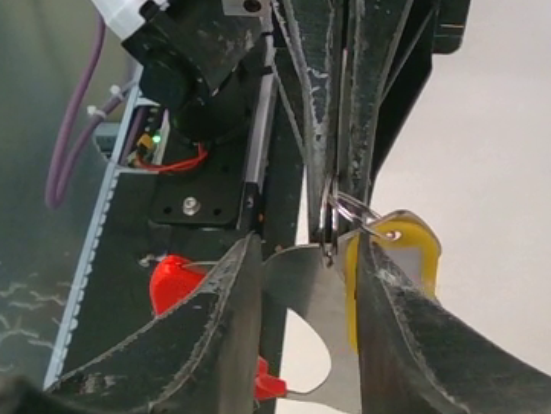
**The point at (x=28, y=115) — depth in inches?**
Around 23.5 in.

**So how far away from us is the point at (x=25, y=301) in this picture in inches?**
Around 19.9 in.

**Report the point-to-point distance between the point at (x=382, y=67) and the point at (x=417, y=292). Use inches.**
Around 2.6 in.

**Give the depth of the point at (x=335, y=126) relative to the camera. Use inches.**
Around 6.2 in.

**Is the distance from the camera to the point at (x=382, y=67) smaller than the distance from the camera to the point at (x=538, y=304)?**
Yes.

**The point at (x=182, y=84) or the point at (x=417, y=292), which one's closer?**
The point at (x=417, y=292).

